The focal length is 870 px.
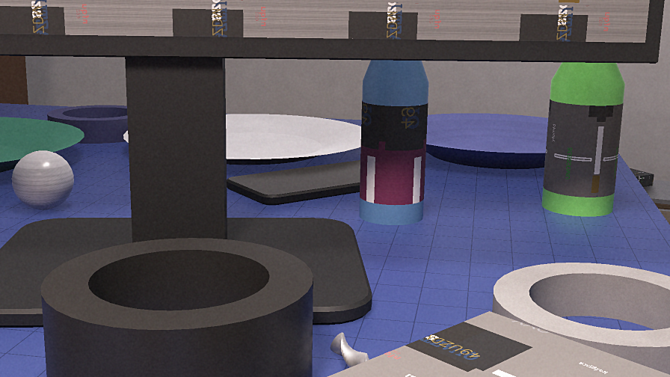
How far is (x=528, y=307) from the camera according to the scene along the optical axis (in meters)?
0.41

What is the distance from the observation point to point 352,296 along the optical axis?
0.46 meters

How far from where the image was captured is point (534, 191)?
734 mm

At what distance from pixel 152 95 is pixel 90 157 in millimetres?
357

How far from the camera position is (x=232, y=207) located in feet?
2.19

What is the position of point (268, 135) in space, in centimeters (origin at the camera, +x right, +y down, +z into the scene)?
(-7.1, -5.7, 93.8)

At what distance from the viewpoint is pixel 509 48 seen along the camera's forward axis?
499mm

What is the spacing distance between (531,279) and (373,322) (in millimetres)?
84

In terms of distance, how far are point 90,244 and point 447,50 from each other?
0.809 feet

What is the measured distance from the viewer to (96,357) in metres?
0.33

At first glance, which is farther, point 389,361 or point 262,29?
point 262,29

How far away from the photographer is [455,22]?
1.616 ft

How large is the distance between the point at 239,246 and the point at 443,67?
2598 millimetres

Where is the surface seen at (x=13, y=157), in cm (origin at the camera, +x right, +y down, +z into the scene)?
(-29.8, -2.9, 80.8)

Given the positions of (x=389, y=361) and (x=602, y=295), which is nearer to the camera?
(x=389, y=361)

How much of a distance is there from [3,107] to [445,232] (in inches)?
28.68

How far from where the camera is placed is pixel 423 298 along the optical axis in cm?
48.7

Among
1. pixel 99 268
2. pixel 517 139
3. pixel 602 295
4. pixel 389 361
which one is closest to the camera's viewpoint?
pixel 389 361

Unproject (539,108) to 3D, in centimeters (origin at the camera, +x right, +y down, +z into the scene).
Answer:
(67.1, -26.1, 286.6)

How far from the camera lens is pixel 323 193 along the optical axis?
697 mm

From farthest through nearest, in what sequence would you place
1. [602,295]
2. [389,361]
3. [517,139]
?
[517,139] > [602,295] > [389,361]

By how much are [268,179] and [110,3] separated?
0.27 m
